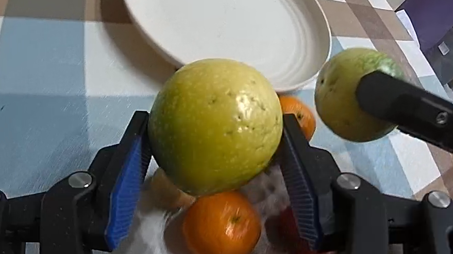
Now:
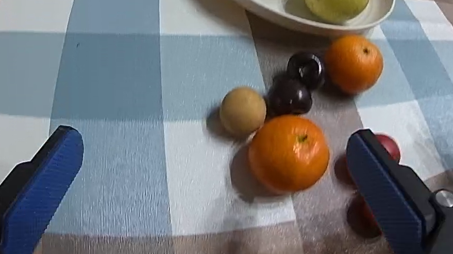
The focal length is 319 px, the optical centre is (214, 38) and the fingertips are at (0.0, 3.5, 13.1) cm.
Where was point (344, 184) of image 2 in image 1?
[280, 241]
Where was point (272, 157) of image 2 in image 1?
[205, 234]
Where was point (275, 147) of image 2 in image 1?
[209, 226]
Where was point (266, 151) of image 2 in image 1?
[199, 228]
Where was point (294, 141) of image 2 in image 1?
[227, 221]
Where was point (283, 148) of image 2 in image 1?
[216, 227]
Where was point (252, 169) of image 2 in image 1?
[186, 240]
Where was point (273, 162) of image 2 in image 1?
[206, 238]
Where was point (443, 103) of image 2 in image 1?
[374, 150]
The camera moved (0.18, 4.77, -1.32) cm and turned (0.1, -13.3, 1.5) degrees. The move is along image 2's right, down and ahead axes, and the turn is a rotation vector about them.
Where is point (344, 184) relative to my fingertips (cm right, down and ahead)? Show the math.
Match in image 1: (280, 241)
Lens distortion: too large to triangulate
Depth by eye ~ 19.1 cm
Right of the camera ~ 9.1 cm
Down from the camera ~ 10.2 cm
Offset = (right, down, depth) - fingertips = (9.1, 10.2, 19.1) - (0.0, 3.5, 13.1) = (9.1, 6.7, 6.0) cm
Between the fingers? no
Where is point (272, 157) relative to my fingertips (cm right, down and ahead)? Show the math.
Match in image 1: (205, 234)
Lens distortion: too large to triangulate
Depth by eye ~ 16.7 cm
Right of the camera ~ 3.2 cm
Down from the camera ~ 6.7 cm
Offset = (right, down, depth) - fingertips = (3.2, 6.7, 16.7) - (0.0, 3.5, 13.1) = (3.2, 3.2, 3.6) cm
Between the fingers? no
